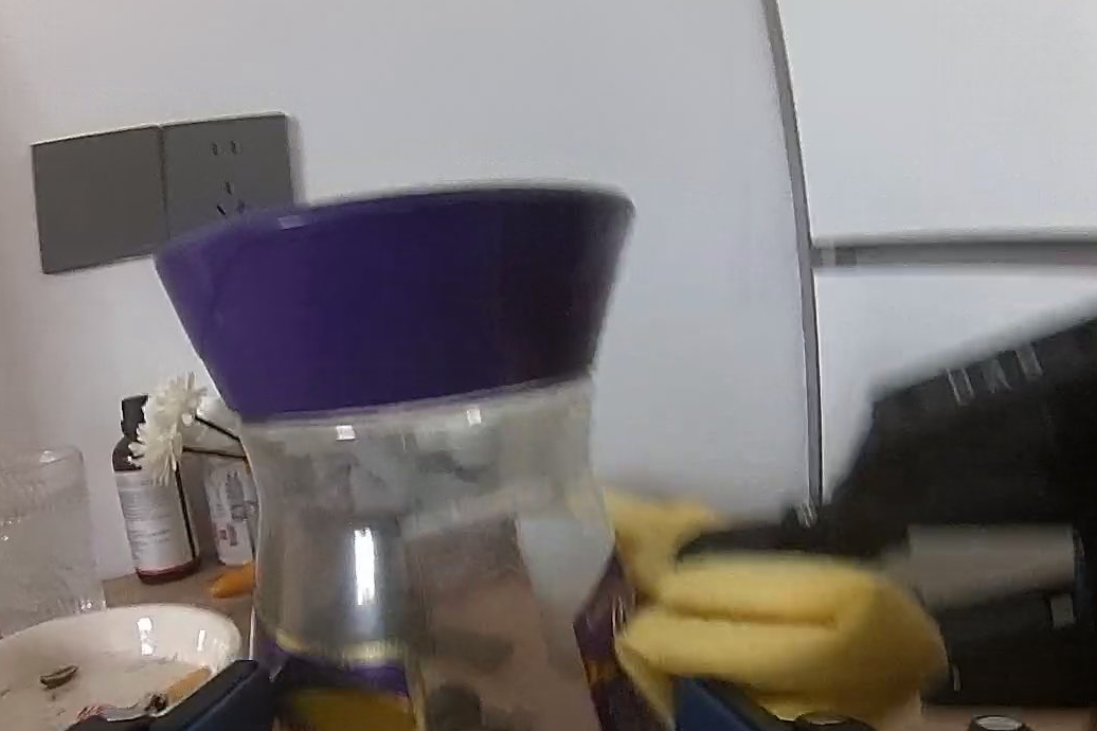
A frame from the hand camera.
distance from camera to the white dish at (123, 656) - 332 mm
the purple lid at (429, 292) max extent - 84 mm
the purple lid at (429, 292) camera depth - 130 mm
